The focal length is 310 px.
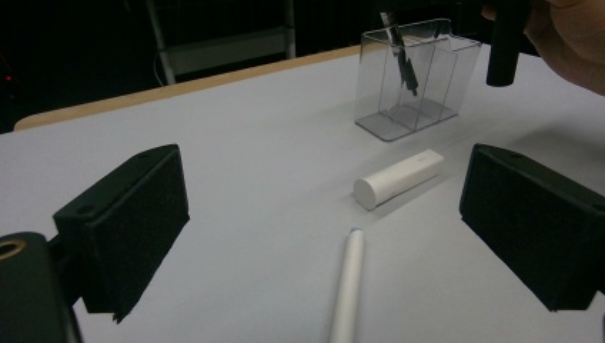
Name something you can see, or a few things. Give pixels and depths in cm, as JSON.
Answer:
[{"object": "white cap-like tube", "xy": [397, 177], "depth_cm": 26.1}, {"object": "pen", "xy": [401, 55], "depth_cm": 28.7}, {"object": "holder", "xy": [421, 77], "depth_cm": 31.3}, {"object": "white stick", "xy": [347, 285], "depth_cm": 19.3}]

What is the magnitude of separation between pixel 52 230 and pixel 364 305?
0.249 metres

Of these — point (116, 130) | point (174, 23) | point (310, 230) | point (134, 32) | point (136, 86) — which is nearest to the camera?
point (310, 230)

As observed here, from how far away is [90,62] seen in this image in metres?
1.612

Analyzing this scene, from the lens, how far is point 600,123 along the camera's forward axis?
0.363 m

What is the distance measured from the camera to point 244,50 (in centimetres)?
186.1

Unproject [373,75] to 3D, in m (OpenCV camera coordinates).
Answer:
(0.073, -0.101, 0.322)

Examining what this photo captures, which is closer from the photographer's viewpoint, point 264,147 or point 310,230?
point 310,230

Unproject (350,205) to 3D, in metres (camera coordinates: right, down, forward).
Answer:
(0.041, 0.028, 0.266)

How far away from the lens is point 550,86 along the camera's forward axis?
45.4 centimetres

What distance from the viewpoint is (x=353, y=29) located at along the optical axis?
271.1cm

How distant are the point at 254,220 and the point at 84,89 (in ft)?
6.226

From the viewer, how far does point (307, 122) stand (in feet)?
1.261

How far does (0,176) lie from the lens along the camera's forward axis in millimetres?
307

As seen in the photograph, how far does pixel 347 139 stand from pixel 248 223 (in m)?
0.157

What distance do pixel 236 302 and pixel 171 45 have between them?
1.793 meters

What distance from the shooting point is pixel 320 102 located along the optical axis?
42.8 centimetres
